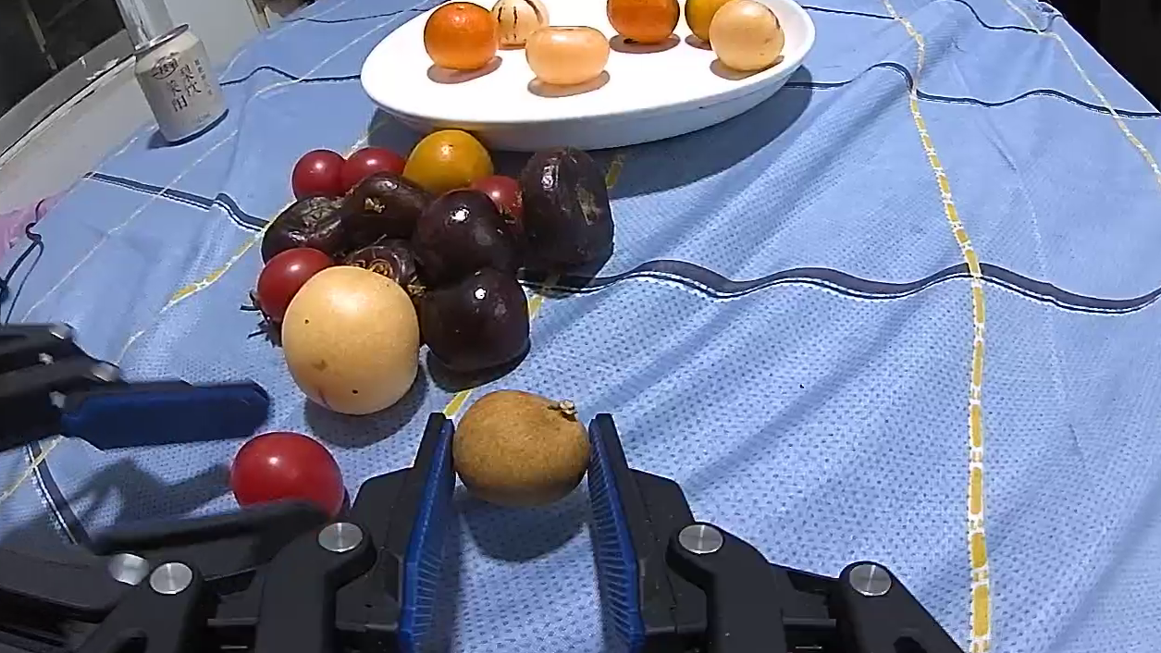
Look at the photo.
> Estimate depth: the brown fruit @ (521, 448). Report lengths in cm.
10.9 cm.
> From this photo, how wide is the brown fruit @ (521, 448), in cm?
2.8 cm.
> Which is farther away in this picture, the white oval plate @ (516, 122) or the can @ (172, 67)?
The can.
